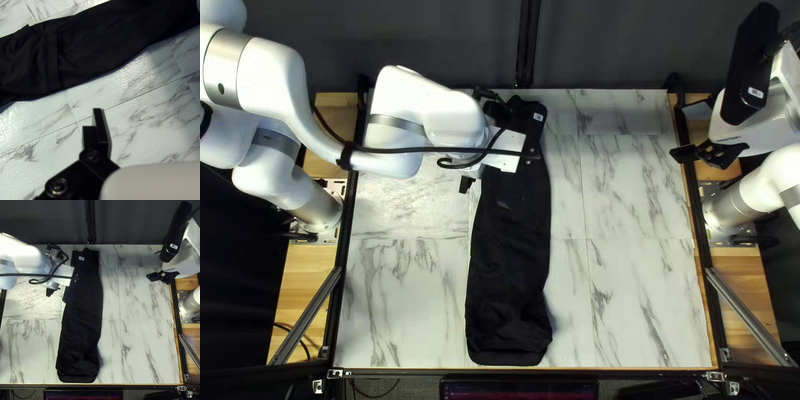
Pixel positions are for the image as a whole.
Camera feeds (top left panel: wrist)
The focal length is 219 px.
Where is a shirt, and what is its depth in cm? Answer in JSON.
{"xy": [86, 50], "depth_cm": 58.8}
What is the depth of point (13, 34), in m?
0.608
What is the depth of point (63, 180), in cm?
9.8
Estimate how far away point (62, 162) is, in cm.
57.1
